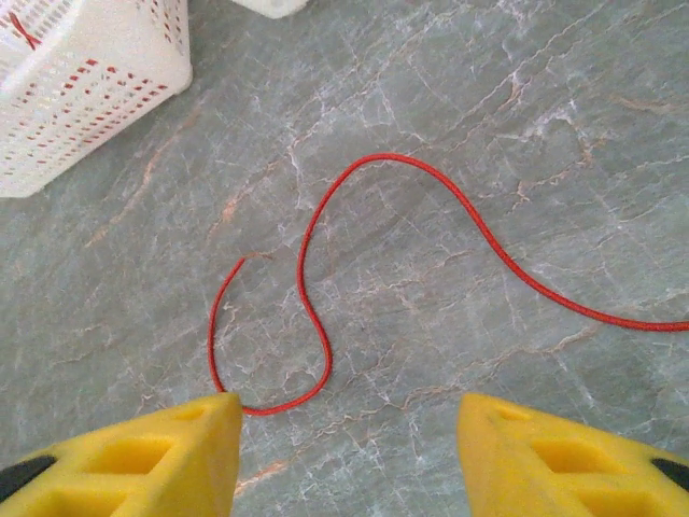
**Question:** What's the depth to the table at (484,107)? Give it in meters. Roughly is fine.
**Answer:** 0.21 meters

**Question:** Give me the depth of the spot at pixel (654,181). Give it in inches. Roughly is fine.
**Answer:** 7 inches

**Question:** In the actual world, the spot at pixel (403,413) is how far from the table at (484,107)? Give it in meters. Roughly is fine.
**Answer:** 0.16 meters

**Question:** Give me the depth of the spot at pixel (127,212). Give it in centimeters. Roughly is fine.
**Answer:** 36 centimeters

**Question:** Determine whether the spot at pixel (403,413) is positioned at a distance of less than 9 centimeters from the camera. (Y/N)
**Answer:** N

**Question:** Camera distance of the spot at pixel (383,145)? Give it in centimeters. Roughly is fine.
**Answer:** 24 centimeters

